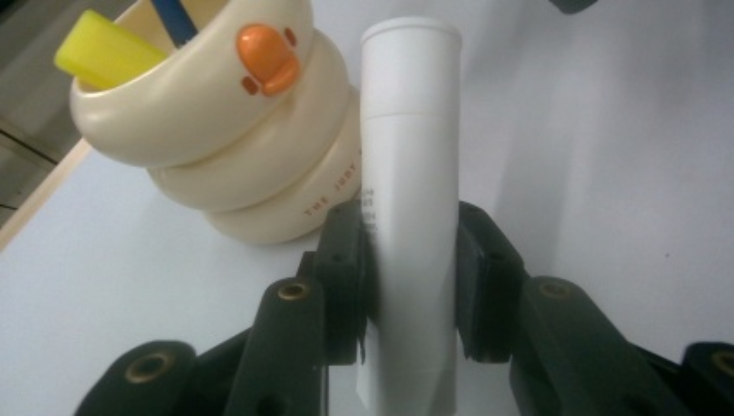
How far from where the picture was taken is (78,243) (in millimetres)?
265

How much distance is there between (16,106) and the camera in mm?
1103

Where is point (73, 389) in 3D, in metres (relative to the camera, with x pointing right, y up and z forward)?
(-0.153, -0.094, 0.194)

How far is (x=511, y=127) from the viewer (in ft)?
0.579

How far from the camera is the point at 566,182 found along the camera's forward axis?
152mm

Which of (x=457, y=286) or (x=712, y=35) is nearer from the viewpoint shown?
(x=457, y=286)

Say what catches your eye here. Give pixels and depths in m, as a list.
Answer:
- holder (234,148): 0.138 m
- tube (412,189): 0.086 m

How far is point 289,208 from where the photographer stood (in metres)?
0.164

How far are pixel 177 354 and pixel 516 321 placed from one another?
0.062 metres

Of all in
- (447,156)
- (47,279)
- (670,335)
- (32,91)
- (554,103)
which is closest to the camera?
(447,156)

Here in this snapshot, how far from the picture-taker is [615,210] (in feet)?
0.457

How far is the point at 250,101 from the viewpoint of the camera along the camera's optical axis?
12.3 cm

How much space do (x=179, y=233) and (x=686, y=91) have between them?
265 mm

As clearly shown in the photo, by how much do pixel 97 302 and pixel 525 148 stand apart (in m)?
0.252

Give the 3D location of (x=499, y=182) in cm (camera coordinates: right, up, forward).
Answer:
(5.8, 1.1, 16.4)

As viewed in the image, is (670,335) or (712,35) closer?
(670,335)

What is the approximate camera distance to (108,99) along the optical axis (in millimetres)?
121

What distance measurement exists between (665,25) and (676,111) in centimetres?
5.4
